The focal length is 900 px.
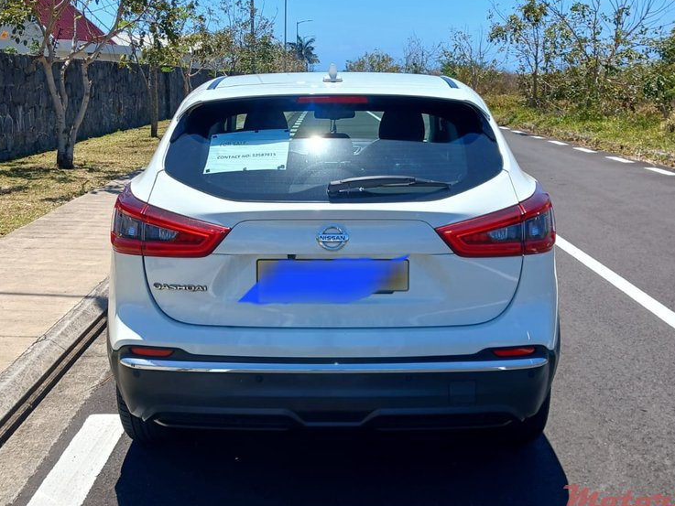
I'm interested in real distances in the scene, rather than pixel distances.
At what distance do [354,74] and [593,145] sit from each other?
63.7ft

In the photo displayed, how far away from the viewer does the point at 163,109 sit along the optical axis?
31.7 meters

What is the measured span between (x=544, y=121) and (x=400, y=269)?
2799 cm

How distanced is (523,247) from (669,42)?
2594 centimetres

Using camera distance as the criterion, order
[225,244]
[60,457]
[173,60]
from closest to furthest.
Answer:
[225,244] → [60,457] → [173,60]

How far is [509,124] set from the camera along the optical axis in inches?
1280

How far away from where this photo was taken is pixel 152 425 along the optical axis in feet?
13.3

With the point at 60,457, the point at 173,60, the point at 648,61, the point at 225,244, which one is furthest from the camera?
the point at 648,61

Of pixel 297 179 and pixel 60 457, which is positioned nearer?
pixel 297 179

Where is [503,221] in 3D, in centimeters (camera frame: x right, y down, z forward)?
(62, -12, 340)

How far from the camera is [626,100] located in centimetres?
2839

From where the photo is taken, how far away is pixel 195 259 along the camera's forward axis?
11.0 ft

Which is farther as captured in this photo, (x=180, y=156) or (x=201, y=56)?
(x=201, y=56)

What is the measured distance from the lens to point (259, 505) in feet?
12.0

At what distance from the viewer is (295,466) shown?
159 inches

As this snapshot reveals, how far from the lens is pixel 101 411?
15.4 ft

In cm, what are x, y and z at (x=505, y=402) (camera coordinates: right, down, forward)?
(64, 57, 343)

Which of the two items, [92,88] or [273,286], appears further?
[92,88]

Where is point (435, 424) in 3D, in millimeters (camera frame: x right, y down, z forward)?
(378, 661, 3483)

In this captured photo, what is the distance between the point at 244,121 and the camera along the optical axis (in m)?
3.81

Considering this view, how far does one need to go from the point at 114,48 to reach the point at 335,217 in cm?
2878

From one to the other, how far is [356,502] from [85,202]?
845cm

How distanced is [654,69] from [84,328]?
80.2 feet
